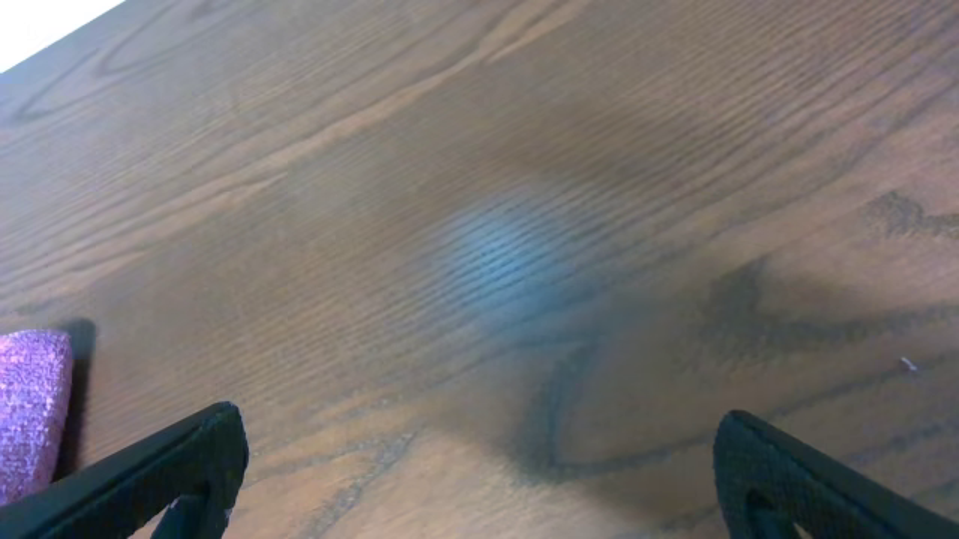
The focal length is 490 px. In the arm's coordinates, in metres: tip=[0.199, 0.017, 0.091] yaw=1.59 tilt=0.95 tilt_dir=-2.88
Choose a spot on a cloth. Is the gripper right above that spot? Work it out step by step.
Cloth: at (35, 351)
Going straight down, the gripper lands at: (560, 481)
Offset right in the picture ≈ -0.276 m
Offset up in the picture ≈ 0.064 m
Picture right, in the arm's axes = (cos(yaw), sin(yaw)) = (cos(1.59), sin(1.59)) = (-0.019, 1.000)
Picture up, in the arm's axes = (-sin(yaw), cos(yaw)) = (-1.000, -0.019)
Move = offset right × picture right + offset up × picture up = -0.276 × (-0.019, 1.000) + 0.064 × (-1.000, -0.019) = (-0.059, -0.277) m
Goal = tip + move = (0.199, 0.017) + (-0.059, -0.277) = (0.140, -0.260) m
Distance to move = √((-0.059)² + (-0.277)²) = 0.283 m
Lined up (within 0.02 m)? 0.283 ≥ 0.02, so no
